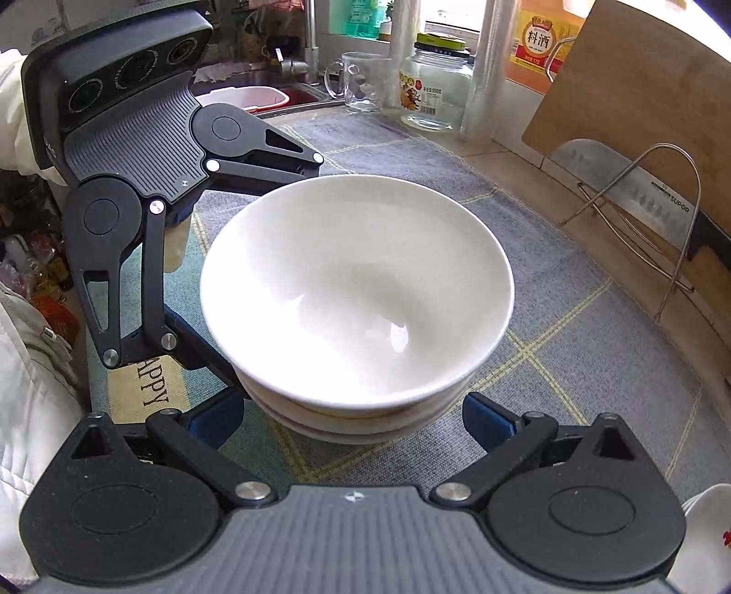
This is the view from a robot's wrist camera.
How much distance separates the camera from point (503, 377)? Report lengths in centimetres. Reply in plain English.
Somewhere near 18.9 cm.
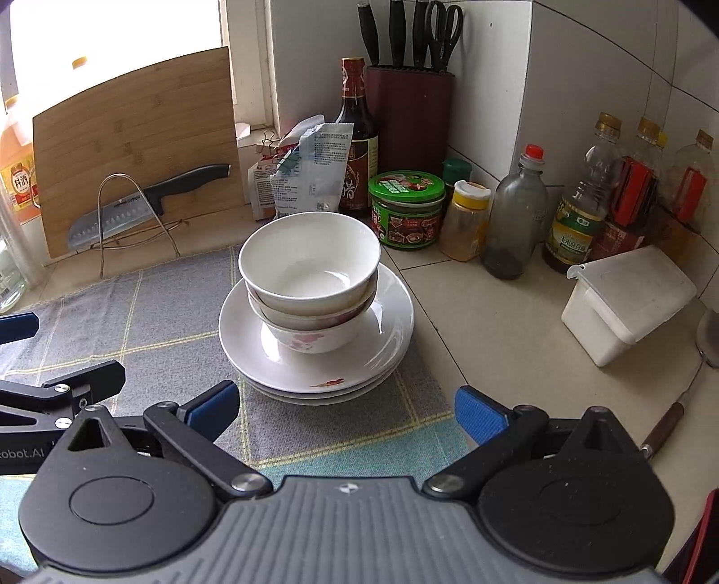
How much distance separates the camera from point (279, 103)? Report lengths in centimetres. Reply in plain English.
Somewhere near 44.5 cm.
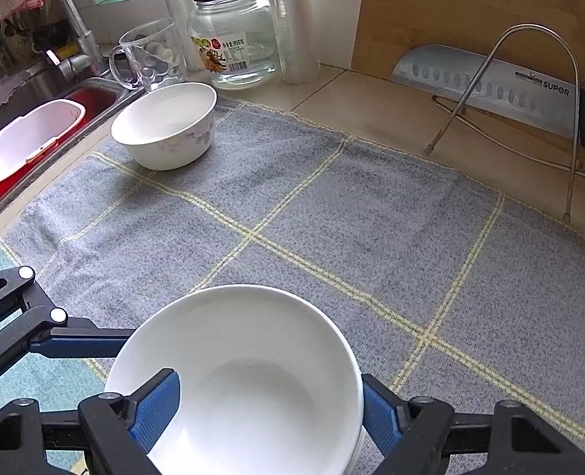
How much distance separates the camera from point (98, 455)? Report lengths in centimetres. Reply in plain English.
Somewhere near 5.9 cm.
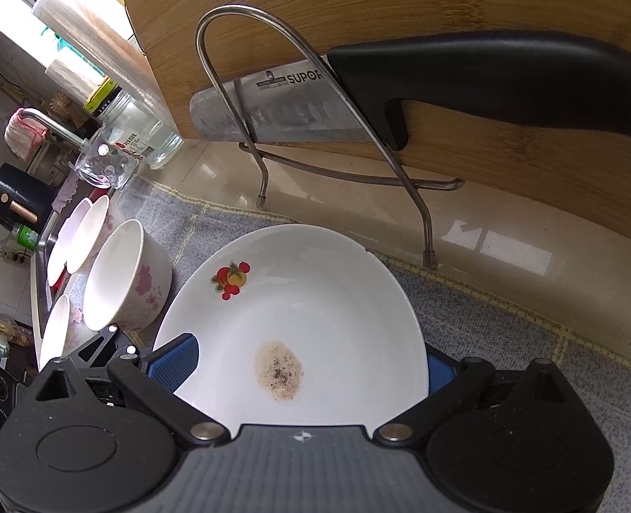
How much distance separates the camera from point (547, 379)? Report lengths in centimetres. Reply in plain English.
Somewhere near 7.0 cm.
